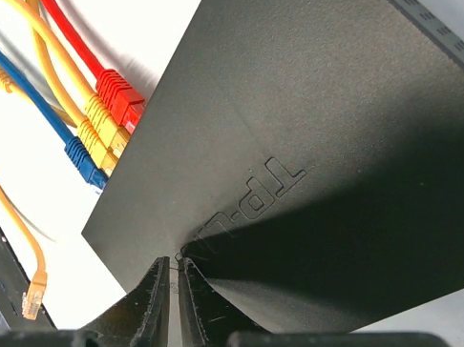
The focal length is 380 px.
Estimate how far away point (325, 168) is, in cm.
10.2
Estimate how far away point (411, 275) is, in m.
0.097
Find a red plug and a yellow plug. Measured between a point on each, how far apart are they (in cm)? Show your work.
Red plug: at (125, 102), depth ~ 16.4 cm
Yellow plug: at (114, 135), depth ~ 17.5 cm
Offset across the image ~ 1.4 cm
Depth offset = 17.5 - 16.4 = 1.1 cm
Straight-line distance = sqrt(offset across the image**2 + depth offset**2) = sqrt(1.4**2 + 1.1**2) = 1.8 cm
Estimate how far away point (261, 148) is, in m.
0.113
